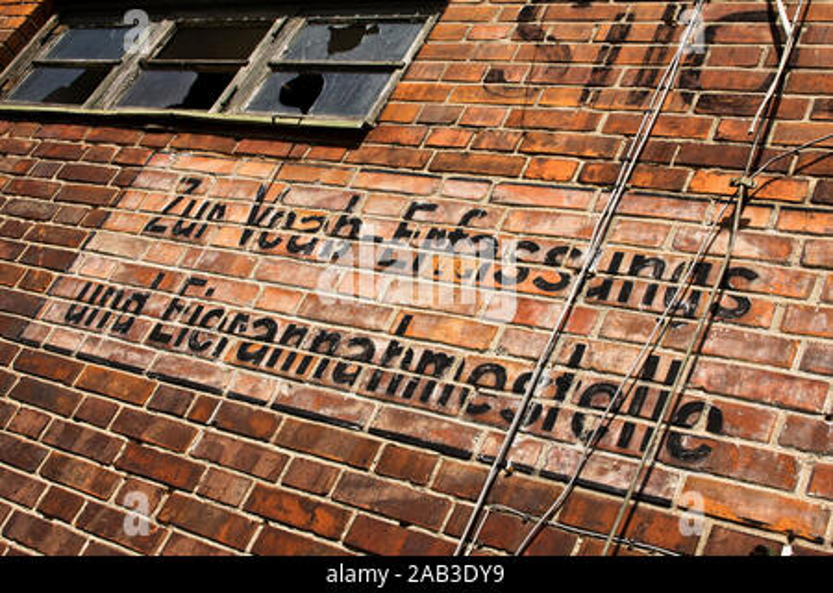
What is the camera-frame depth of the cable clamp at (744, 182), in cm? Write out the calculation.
Opposite edges: (731, 181), (755, 183)
Physical span across the view: about 5.8 cm
Apparent span = sqrt((755 - 731)^2 + (183 - 181)^2) = 24 px
Focal length: about 590 px
Depth = focal length * physical span / apparent span = 590 * 5.8 / 24 = 142.6 cm
